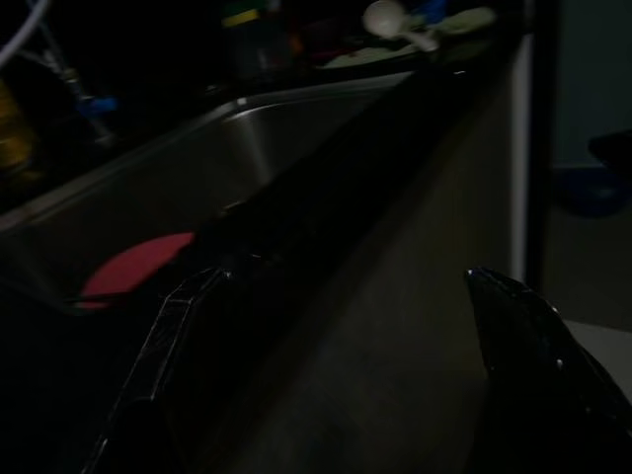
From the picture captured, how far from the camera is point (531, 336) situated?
7.7 centimetres

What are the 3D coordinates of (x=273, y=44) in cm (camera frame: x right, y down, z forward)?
(-9.7, -41.0, 87.9)

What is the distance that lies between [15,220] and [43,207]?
0.120 feet

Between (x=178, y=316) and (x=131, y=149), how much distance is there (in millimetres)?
647

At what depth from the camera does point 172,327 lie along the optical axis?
0.08 meters

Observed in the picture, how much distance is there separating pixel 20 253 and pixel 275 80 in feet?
1.72

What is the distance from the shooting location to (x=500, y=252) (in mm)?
873

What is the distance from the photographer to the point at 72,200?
0.56m

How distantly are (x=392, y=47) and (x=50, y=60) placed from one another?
54.0 cm

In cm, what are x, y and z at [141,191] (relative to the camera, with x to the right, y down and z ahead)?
(-27.6, -6.5, 63.1)

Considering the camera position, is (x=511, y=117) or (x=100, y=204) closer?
(x=100, y=204)

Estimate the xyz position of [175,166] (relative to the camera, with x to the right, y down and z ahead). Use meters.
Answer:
(-0.239, -0.111, 0.675)

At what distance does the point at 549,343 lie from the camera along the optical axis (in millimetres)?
73

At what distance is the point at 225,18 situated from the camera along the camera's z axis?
838mm

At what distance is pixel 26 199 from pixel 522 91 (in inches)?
35.15

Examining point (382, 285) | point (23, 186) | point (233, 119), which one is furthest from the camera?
point (233, 119)

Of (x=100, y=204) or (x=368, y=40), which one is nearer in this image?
(x=100, y=204)

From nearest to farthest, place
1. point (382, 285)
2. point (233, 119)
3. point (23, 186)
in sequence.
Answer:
point (382, 285), point (23, 186), point (233, 119)

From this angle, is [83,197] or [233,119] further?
[233,119]

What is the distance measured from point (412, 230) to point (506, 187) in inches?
20.76

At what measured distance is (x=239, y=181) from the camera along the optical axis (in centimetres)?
77.1

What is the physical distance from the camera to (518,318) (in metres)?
0.08

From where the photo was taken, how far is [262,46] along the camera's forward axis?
0.87m
